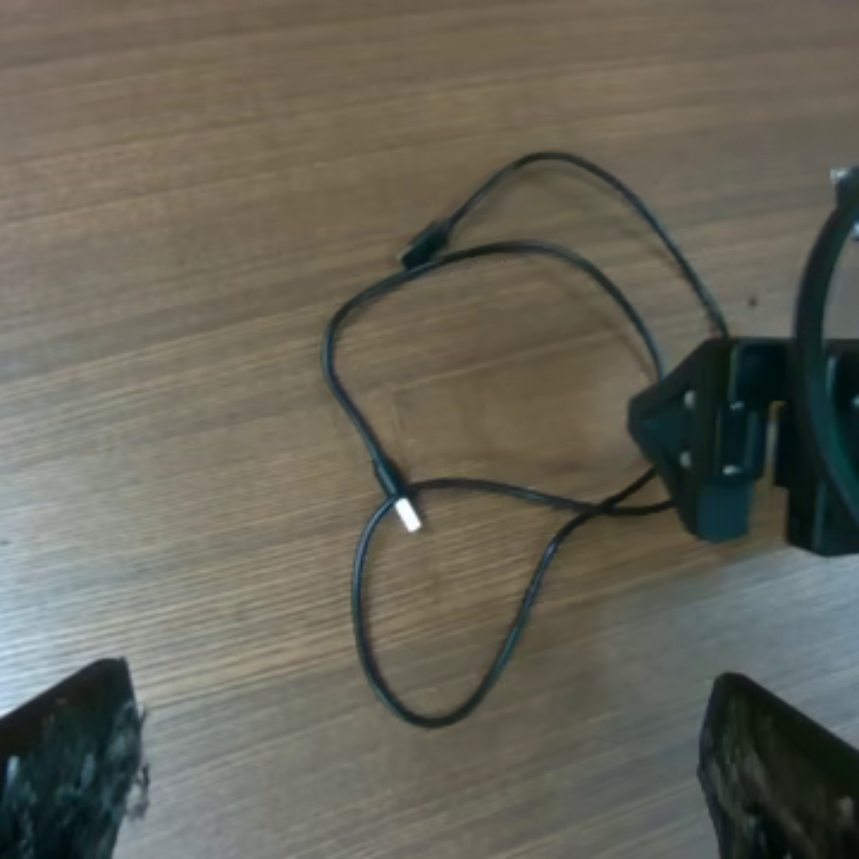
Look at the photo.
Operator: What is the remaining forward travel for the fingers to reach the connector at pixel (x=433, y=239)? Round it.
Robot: around 28 centimetres
